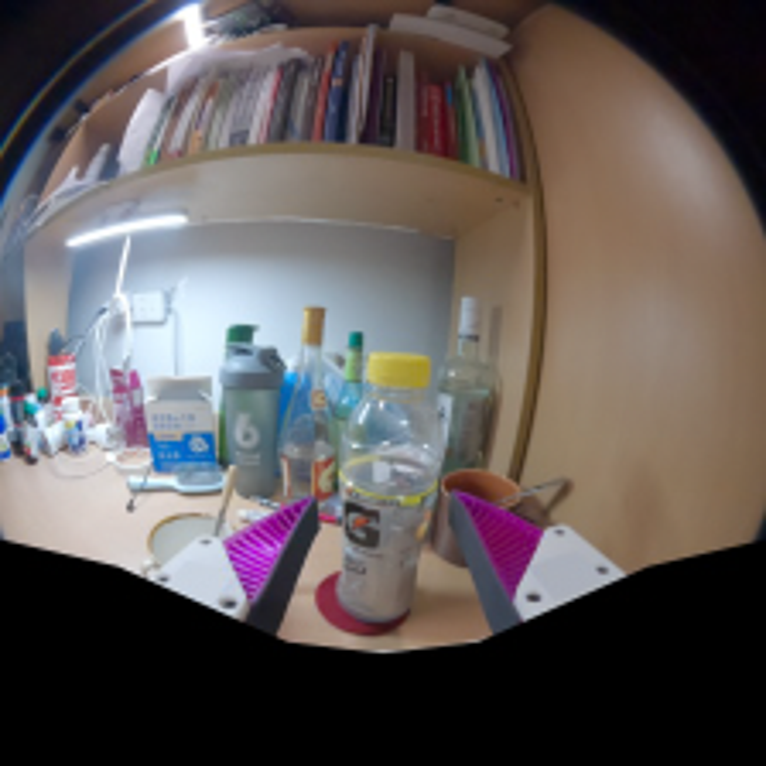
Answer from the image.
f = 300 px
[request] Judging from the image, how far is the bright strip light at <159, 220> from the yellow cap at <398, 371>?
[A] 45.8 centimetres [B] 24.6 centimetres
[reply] A
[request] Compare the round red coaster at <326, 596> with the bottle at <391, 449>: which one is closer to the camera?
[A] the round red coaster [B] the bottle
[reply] B
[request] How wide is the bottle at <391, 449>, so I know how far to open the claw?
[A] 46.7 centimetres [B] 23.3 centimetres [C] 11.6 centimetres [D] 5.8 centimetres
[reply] D
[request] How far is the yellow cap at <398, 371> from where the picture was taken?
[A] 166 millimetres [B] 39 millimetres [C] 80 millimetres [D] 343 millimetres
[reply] A
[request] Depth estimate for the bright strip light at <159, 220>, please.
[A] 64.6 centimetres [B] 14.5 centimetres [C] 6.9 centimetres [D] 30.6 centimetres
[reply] D
